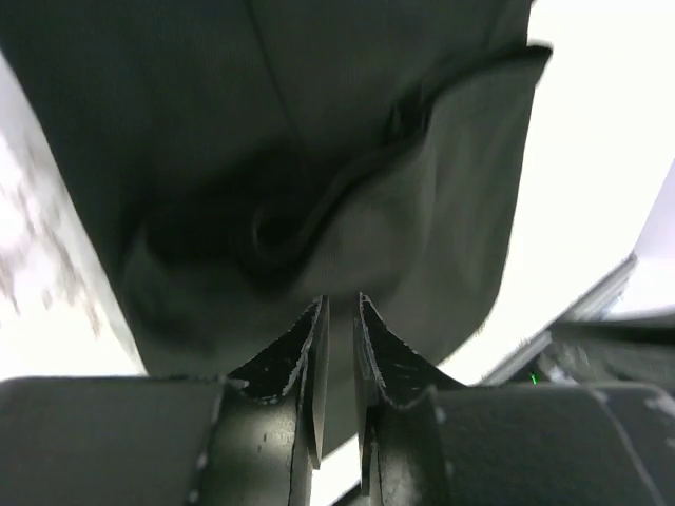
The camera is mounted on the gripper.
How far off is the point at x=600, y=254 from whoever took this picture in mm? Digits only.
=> 486
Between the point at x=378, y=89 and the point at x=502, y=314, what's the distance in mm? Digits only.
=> 276
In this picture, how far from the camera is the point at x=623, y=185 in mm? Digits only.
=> 422
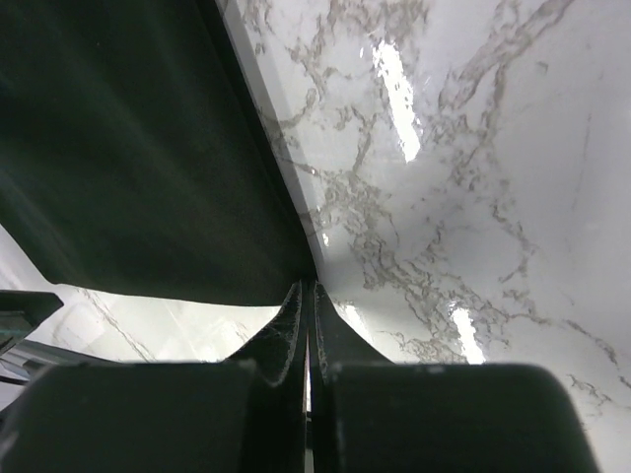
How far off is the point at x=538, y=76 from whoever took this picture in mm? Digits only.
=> 83
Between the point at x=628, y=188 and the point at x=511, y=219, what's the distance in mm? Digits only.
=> 25
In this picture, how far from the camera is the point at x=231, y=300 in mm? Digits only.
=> 180
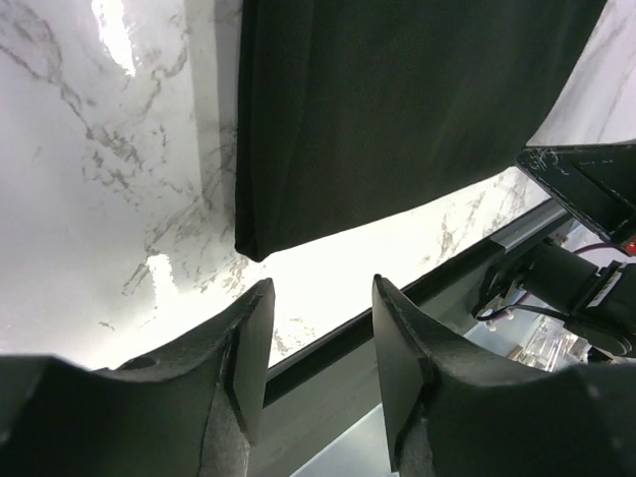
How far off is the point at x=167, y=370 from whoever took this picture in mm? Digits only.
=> 68
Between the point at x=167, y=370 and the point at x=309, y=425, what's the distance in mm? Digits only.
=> 252
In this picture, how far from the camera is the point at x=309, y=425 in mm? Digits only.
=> 291
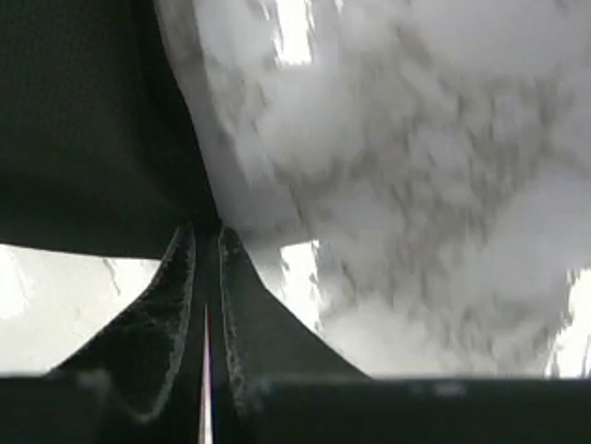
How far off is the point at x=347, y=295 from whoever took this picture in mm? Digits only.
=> 150
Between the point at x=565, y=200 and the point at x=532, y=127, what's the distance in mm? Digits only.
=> 14
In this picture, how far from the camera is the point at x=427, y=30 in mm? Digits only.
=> 110
